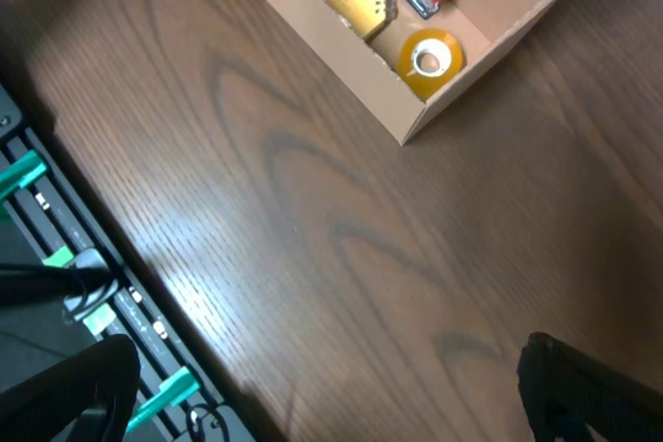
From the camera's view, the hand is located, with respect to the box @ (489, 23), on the left.
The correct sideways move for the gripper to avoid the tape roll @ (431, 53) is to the left.
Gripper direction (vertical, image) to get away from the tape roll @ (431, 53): down.
